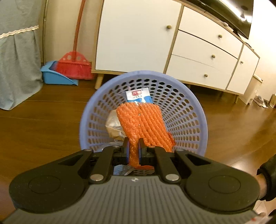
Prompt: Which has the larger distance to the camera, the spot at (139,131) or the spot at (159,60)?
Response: spot at (159,60)

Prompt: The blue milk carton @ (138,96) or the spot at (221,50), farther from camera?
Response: spot at (221,50)

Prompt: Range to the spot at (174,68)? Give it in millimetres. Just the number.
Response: 694

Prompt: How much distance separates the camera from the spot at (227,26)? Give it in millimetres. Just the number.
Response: 622

